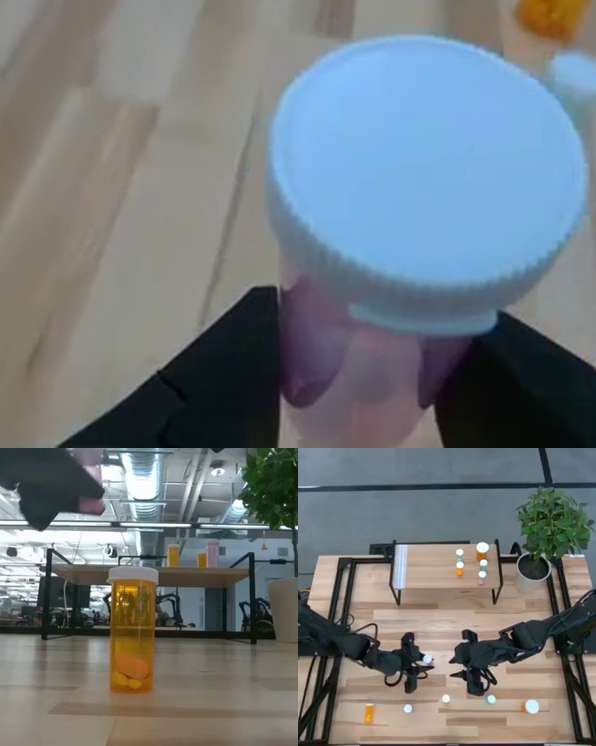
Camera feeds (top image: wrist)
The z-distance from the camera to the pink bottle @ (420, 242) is 5.2 centimeters.
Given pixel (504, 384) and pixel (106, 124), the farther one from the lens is pixel (106, 124).
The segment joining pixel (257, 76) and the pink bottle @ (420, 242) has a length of 31.9 centimeters.
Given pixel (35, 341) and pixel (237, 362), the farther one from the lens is pixel (35, 341).
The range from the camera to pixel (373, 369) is 8.0 centimeters.
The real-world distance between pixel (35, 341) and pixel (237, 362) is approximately 19.7 centimeters.
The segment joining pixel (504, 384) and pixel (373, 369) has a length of 1.4 centimeters.
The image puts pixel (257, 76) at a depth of 36.0 centimeters.
